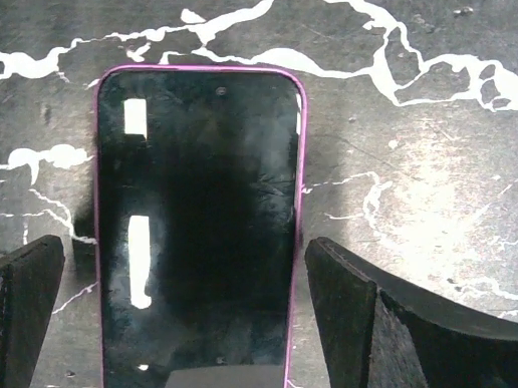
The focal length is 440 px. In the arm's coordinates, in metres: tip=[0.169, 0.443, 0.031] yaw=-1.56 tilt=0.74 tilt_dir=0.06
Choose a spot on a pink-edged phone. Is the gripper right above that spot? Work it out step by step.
Pink-edged phone: pixel (196, 250)
Going straight down, the gripper lands at: (185, 236)
Gap right in the picture ≈ 0.004 m
Gap up in the picture ≈ -0.005 m
Picture right, in the arm's axes = (cos(yaw), sin(yaw)) = (cos(-1.56), sin(-1.56)) = (0.011, -1.000)
Picture up, in the arm's axes = (-sin(yaw), cos(yaw)) = (1.000, 0.011)
Move = gap right × picture right + gap up × picture up = 0.004 × (0.011, -1.000) + (-0.005) × (1.000, 0.011) = (-0.005, -0.004) m
Goal = tip + move = (0.169, 0.443) + (-0.005, -0.004) = (0.164, 0.439) m
Distance to move = √((-0.005)² + (-0.004)²) = 0.006 m
Lined up (within 0.02 m)? 0.006 < 0.02, so yes
